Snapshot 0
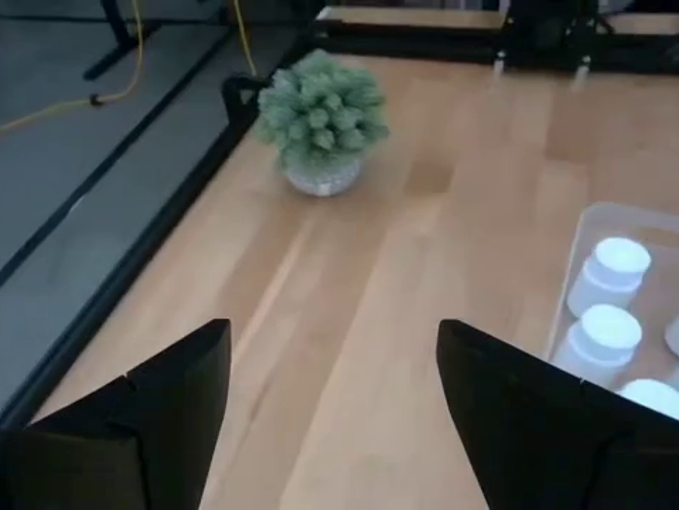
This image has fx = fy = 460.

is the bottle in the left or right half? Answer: Right
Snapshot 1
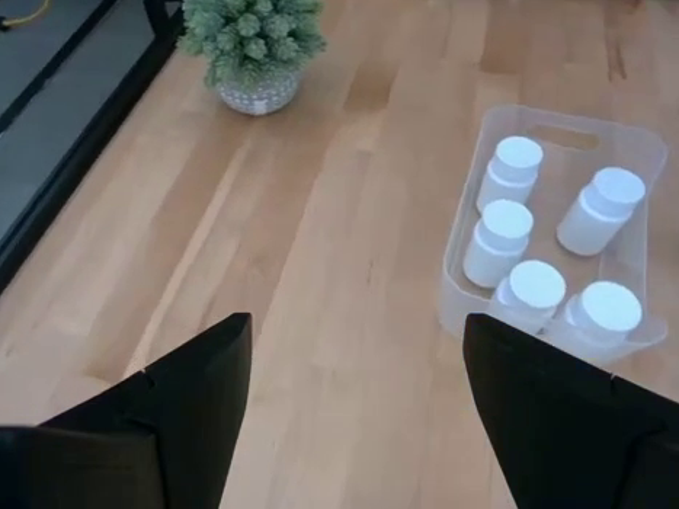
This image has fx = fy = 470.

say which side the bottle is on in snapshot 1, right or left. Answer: Right
